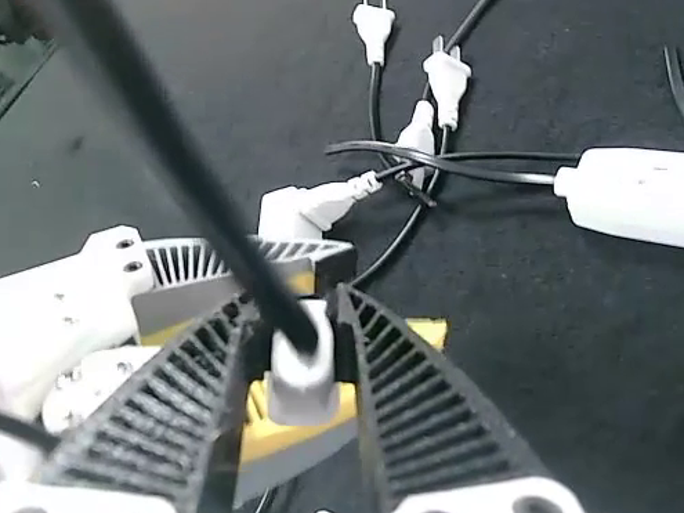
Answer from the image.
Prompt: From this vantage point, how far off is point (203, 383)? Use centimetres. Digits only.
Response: 9.9

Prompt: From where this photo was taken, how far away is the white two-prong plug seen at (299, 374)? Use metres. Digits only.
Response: 0.115

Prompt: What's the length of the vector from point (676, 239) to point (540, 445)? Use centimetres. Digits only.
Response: 8.7

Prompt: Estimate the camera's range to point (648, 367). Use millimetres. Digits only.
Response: 215

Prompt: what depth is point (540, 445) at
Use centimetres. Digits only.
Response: 22.1

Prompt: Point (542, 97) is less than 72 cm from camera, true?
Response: Yes.

